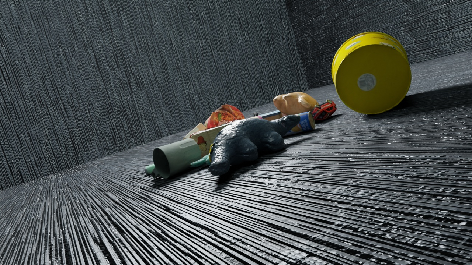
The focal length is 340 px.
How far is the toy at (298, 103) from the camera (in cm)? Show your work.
Edge pixels: (275, 107), (314, 98)
True size ≈ 13.6 cm
Apparent size = √((314 - 275)² + (107 - 98)²) = 40 px
Depth = focal length · true size / apparent size = 340 · 13.6 / 40 = 115.6 cm
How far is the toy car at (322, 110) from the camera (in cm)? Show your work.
Edge pixels: (312, 115), (336, 105)
True size ≈ 8.2 cm
Apparent size = √((336 - 312)² + (115 - 105)²) = 26 px
Depth = focal length · true size / apparent size = 340 · 8.2 / 26 = 107.2 cm
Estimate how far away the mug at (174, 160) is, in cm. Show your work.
Edge pixels: (154, 165), (200, 150)
True size ≈ 13.2 cm
Apparent size = √((200 - 154)² + (165 - 150)²) = 48 px
Depth = focal length · true size / apparent size = 340 · 13.2 / 48 = 93.5 cm
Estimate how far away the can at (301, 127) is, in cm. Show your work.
Edge pixels: (282, 135), (315, 128)
True size ≈ 9.5 cm
Apparent size = √((315 - 282)² + (135 - 128)²) = 34 px
Depth = focal length · true size / apparent size = 340 · 9.5 / 34 = 95.0 cm
